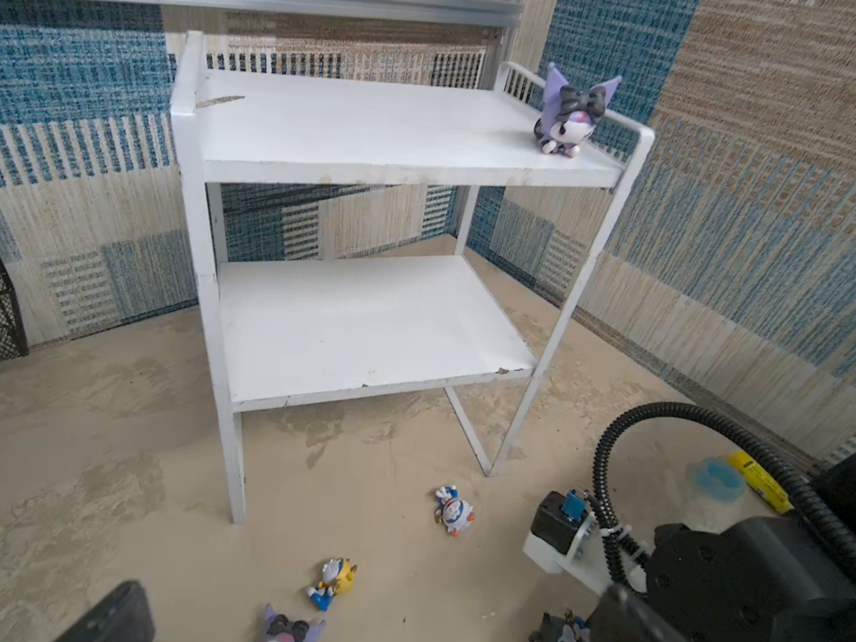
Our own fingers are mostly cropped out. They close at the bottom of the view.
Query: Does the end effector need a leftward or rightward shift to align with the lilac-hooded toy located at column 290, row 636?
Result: left
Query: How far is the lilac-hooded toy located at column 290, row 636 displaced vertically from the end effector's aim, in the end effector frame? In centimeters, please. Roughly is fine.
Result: 26 down
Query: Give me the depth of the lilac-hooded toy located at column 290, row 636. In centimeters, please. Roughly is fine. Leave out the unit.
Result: 35
